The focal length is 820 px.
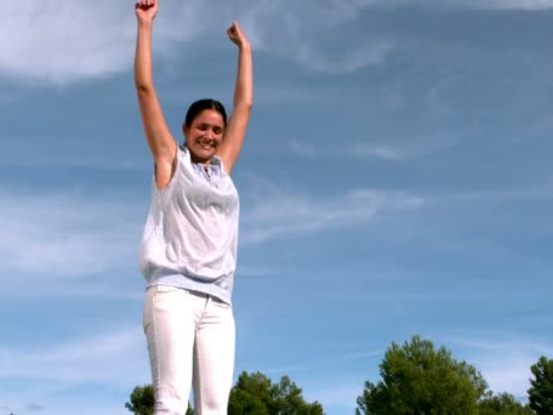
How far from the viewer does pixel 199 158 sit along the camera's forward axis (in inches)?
208

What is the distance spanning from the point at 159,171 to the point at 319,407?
62.3m

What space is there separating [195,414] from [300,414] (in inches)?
2435

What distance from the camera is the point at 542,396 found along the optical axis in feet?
228

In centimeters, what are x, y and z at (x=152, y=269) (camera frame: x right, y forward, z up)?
(-73, 482, -37)

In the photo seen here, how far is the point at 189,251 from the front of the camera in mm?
4816

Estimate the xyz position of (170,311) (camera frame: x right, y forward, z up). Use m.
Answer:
(-0.60, 4.60, -0.58)

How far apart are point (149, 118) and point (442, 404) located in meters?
52.6

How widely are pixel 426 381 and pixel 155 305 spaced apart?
174 feet

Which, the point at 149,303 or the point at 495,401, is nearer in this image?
the point at 149,303

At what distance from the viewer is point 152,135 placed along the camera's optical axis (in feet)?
16.7

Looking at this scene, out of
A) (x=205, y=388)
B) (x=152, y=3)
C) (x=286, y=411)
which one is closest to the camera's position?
(x=205, y=388)

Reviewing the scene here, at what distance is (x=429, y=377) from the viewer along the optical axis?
55.7 meters

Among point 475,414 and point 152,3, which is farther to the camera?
point 475,414

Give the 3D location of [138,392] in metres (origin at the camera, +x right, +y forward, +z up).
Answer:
(-10.83, 64.22, -14.55)

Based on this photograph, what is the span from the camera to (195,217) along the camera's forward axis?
16.1 feet

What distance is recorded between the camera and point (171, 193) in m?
4.97

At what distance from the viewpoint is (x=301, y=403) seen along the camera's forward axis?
6502 centimetres

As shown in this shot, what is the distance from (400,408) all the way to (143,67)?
52.4m

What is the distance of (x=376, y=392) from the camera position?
57409 millimetres

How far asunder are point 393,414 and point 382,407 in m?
1.41

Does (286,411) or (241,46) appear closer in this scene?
(241,46)

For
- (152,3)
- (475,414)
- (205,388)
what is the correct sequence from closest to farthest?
1. (205,388)
2. (152,3)
3. (475,414)
